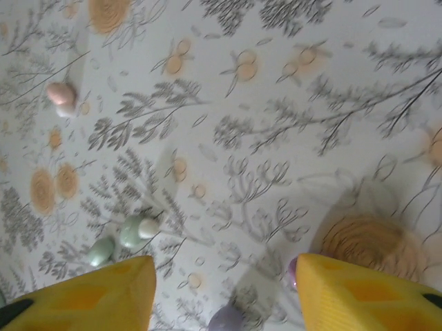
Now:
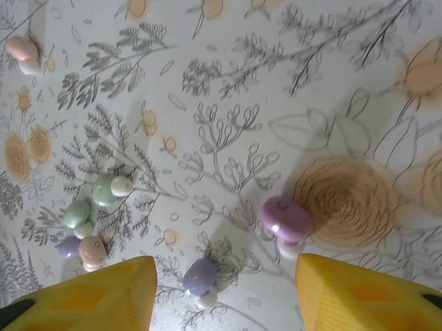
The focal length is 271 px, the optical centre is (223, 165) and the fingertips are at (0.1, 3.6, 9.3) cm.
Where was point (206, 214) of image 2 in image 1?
[232, 261]
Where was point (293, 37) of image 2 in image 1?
[322, 104]
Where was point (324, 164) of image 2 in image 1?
[352, 222]
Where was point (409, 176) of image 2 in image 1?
[436, 240]
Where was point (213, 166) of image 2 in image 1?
[241, 216]
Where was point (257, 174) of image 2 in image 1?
[286, 226]
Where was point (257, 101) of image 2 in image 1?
[287, 158]
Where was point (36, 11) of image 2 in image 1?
[75, 60]
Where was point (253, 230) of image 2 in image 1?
[280, 281]
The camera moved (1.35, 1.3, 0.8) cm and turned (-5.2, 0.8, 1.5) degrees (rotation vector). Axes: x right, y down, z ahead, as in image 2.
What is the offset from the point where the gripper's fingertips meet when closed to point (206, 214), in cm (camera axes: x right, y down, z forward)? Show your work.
Same point in image 1: (232, 261)
Lens distortion: small
With the camera's turn undone = (232, 261) rotated by (5.2, -0.8, -1.5) degrees = (230, 234)
Disparity in x = 230 − 206 = 24 px
Pixels from centre = 230 − 223 = 7 px
Depth = (focal length × move right − pixels from centre × move ahead) ÷ disparity = (271 × 1.35 − 7 × 0.8) ÷ 24 = (365.85 − 5.6) ÷ 24 = 360.25 ÷ 24 = 15.0 cm
Right of the camera = (x − centre x) × depth ÷ focal length = (206 − 223) × 15.0 ÷ 271 = -0.9 cm
Down from the camera = (y − centre y) × depth ÷ focal length = (214 − 165) × 15.0 ÷ 271 = 2.7 cm
Offset = (right, down, depth) − fingertips = (-0.9, 2.7, 15.0) − (0.1, 3.6, 9.3) = (-1.0, -0.9, 5.7) cm
Would closing now pinch that exact spot? no
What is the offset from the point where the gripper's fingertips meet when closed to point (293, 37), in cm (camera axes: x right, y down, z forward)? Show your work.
Same point in image 1: (322, 104)
Lens distortion: small
With the camera's turn undone = (322, 104) rotated by (5.2, -0.8, -1.5) degrees = (318, 75)
Disparity in y = 75 − 37 = 38 px
Pixels from centre = 75 − 165 = -90 px
Depth = (focal length × move down − pixels from centre × move ahead) ÷ disparity = (271 × 1.3 − (-90) × 0.8) ÷ 38 = (352.3 − (-72)) ÷ 38 = 424.3 ÷ 38 = 11.2 cm
Right of the camera = (x − centre x) × depth ÷ focal length = (293 − 223) × 11.2 ÷ 271 = 2.9 cm
Down from the camera = (y − centre y) × depth ÷ focal length = (37 − 165) × 11.2 ÷ 271 = -5.3 cm
Offset = (right, down, depth) − fingertips = (2.9, -5.3, 11.2) − (0.1, 3.6, 9.3) = (2.8, -8.9, 1.9) cm
Would closing now pinch that exact spot? no
